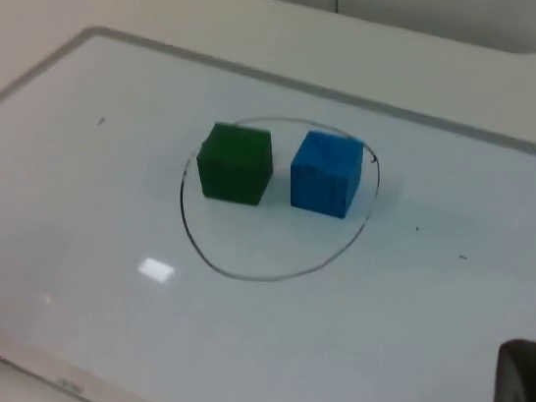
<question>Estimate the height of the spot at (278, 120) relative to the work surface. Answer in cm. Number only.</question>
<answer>0.0</answer>
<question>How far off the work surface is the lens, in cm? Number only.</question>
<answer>37.8</answer>
